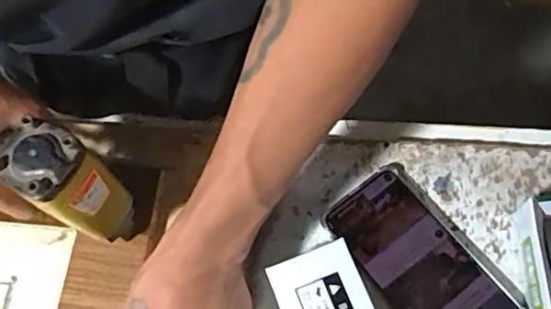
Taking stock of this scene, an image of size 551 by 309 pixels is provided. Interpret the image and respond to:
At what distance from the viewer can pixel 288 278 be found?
38.9 cm

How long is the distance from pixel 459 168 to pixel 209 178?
9.11 inches

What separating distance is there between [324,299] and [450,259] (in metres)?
0.11

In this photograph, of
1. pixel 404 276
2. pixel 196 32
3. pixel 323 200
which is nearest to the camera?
pixel 196 32

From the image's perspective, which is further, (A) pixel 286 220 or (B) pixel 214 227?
(A) pixel 286 220

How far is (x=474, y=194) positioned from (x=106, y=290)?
0.31 m

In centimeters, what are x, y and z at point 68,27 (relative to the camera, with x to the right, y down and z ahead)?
(-11.4, -7.0, 32.2)

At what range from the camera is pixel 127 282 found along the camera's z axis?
0.45 meters

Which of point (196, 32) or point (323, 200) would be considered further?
point (323, 200)

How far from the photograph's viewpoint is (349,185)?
464 millimetres

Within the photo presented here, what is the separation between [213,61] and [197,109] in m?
0.05

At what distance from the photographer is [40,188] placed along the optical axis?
1.045ft

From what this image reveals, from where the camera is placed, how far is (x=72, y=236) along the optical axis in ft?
1.58

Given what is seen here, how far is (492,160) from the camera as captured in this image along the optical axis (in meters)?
0.46

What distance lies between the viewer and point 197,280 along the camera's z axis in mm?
356

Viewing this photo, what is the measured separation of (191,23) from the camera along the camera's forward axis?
1.094 ft

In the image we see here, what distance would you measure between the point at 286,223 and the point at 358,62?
0.20 metres

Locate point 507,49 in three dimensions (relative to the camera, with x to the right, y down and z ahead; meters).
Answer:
(0.652, -0.293, 1.529)

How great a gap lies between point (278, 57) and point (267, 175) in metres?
0.07

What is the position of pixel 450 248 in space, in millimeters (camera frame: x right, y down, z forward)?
(139, 74, 425)

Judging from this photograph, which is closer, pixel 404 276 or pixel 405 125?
pixel 404 276

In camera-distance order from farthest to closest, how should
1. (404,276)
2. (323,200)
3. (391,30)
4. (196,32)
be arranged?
(323,200), (404,276), (196,32), (391,30)

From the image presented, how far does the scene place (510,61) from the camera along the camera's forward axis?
150.2 centimetres
